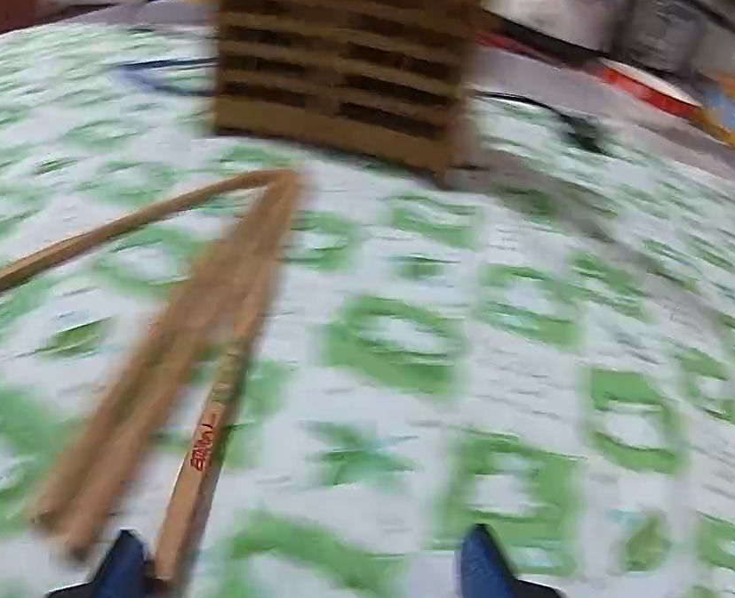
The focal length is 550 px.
Q1. I'd like to know which is nearer the camera: the spot at (539, 63) or the spot at (530, 562).
A1. The spot at (530, 562), I think.

Q2. So how far away from us is the spot at (111, 445) in this picture (millimeters)?
A2. The depth is 131 mm.

Q3. Based on this photo, what's the distance between the spot at (111, 445) and the spot at (539, 63) (millimeters)?
A3. I'd say 786 mm.

